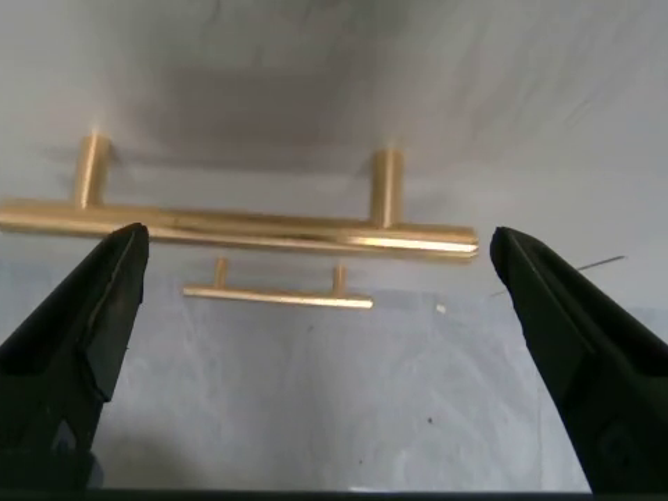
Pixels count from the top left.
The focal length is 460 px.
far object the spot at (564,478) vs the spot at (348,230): the spot at (564,478)
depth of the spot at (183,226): 17 centimetres
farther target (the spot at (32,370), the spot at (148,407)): the spot at (148,407)
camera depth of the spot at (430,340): 56 centimetres
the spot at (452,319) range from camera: 57 centimetres
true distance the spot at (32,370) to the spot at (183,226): 8 centimetres
